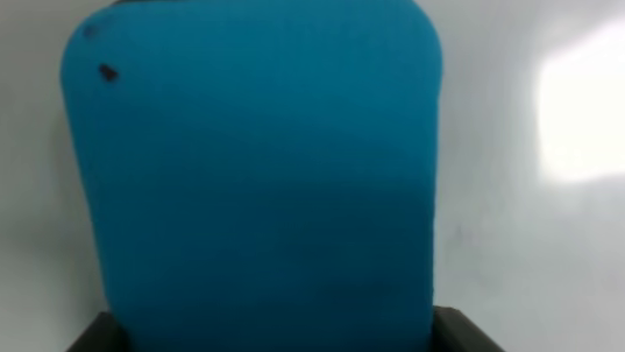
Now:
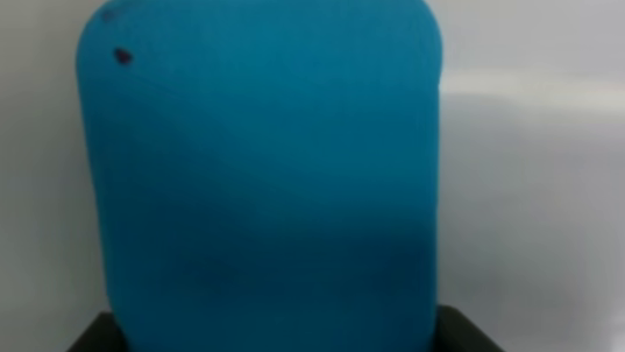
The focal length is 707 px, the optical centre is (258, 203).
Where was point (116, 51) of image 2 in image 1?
moved
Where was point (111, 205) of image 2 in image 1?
moved
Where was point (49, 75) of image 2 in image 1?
out of view
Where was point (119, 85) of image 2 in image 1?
moved
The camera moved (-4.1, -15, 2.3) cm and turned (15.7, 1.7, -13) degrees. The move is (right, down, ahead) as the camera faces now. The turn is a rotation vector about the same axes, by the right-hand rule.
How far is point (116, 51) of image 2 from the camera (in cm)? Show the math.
Match in image 1: it moved, so can't triangulate
Depth ≈ 9.7 cm
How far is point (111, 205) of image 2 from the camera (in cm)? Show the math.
Match in image 1: it moved, so can't triangulate
Depth ≈ 10.2 cm
